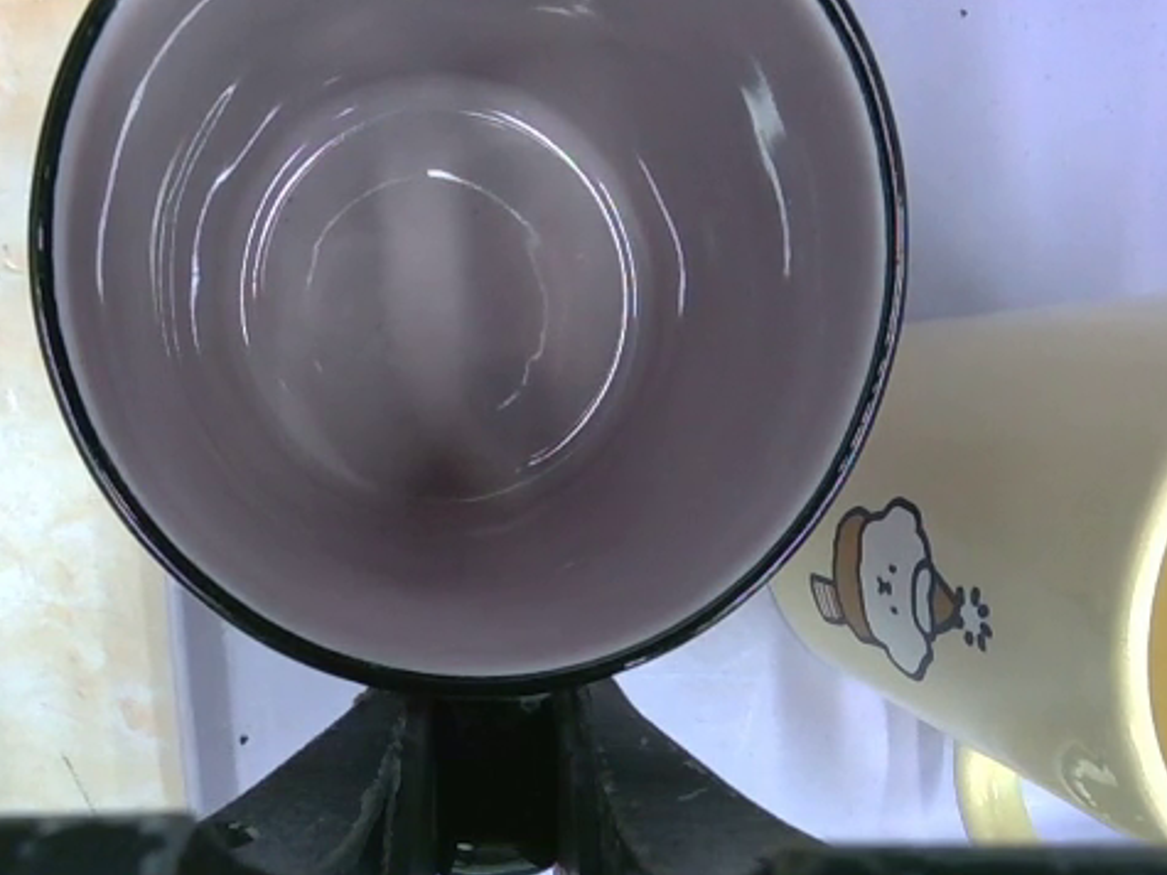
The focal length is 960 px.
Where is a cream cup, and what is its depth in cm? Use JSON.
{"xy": [1072, 586], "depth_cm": 11.4}
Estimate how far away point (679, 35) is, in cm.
10.4
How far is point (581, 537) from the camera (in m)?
0.121
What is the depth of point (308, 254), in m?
0.129
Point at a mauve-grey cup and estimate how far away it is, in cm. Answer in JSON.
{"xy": [470, 306], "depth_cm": 13.8}
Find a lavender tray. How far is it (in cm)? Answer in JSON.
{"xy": [1096, 106], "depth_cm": 19.9}
